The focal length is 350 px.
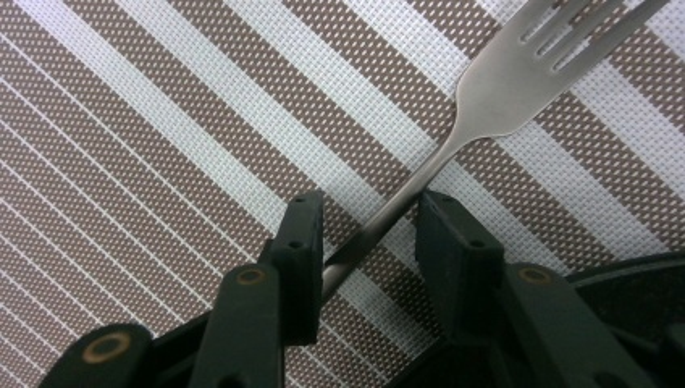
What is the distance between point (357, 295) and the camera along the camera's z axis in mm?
119

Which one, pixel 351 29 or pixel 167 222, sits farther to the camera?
pixel 167 222

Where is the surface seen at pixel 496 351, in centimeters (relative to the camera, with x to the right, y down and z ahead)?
(3.0, 3.1, 6.9)

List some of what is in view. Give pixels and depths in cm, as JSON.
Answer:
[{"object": "steel fork", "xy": [485, 104], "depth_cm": 10.2}, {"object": "black plate", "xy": [638, 274], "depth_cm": 8.3}, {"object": "placemat", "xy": [162, 146], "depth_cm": 12.0}]

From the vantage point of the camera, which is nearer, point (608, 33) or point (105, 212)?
point (608, 33)

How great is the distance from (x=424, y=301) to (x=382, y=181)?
4.3 centimetres

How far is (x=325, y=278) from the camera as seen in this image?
0.110m

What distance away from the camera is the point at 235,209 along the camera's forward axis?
4.73 inches

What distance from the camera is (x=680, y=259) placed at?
0.267 feet

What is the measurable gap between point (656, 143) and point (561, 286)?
6.7 centimetres

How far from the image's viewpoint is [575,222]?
104 mm

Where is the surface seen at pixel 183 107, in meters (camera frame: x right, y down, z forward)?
(-0.053, -0.029, 0.116)

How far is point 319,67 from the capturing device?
0.352 ft

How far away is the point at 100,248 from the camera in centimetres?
13.2

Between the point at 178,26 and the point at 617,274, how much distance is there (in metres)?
0.141

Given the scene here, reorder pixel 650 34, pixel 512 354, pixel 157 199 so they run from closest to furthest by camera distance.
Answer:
pixel 512 354 → pixel 650 34 → pixel 157 199

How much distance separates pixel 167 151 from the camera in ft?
0.393

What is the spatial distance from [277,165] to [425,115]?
0.162 feet
